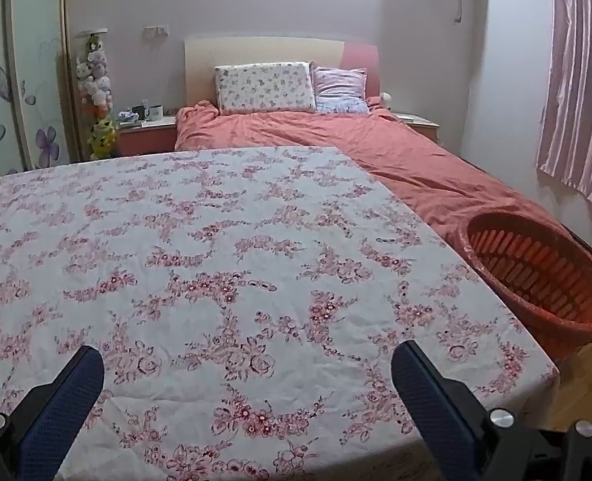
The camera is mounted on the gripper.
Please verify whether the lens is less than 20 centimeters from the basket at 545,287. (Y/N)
N
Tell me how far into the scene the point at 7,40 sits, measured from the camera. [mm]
1087
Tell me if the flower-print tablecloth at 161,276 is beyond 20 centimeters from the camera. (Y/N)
Y
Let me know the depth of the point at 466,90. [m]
2.917
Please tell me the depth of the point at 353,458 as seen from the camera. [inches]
6.7
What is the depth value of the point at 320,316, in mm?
271
